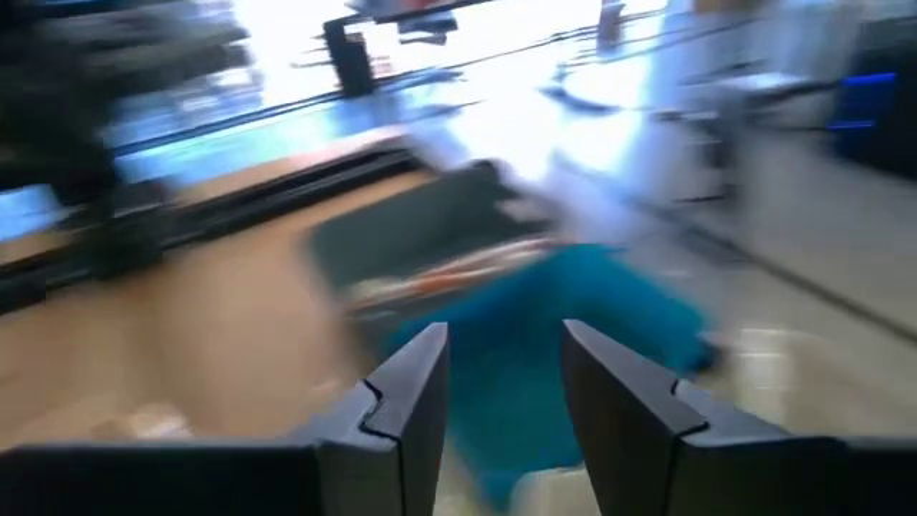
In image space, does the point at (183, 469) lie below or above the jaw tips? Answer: The point at (183, 469) appears below the jaw tips in the shot.
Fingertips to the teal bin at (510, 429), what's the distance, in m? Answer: My estimate: 0.235 m.
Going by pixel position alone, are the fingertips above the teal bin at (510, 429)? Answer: Yes.
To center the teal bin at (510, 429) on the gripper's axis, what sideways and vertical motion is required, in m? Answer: Move 0.018 m right and 0.168 m down.
